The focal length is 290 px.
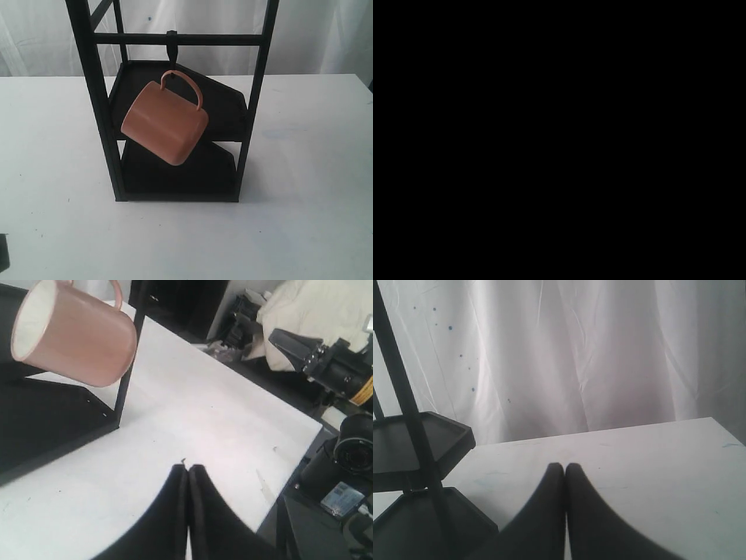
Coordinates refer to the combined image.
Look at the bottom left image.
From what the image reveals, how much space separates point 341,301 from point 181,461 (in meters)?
1.37

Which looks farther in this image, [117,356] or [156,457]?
[156,457]

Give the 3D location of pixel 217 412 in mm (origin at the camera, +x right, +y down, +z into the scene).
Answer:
(69, -17, 647)

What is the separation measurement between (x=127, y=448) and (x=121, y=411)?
6.9cm

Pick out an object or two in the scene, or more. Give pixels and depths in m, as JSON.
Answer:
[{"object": "white table", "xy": [192, 402], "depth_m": 0.649}, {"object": "pink mug", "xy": [74, 332], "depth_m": 0.245}]

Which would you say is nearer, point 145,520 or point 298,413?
point 145,520

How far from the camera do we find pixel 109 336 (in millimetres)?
266

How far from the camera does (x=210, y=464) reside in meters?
0.51

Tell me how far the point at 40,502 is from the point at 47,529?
0.04 meters

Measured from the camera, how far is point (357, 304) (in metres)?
1.40

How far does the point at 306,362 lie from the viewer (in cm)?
41.8

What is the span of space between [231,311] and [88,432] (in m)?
2.48

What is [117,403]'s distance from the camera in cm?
50.0

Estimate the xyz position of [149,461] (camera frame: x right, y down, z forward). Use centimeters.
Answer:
(-5.9, 6.7, 47.8)

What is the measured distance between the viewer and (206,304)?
257.6 cm

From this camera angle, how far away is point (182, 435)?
1.816ft

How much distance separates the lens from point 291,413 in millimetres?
731

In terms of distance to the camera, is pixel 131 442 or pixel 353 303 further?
pixel 353 303
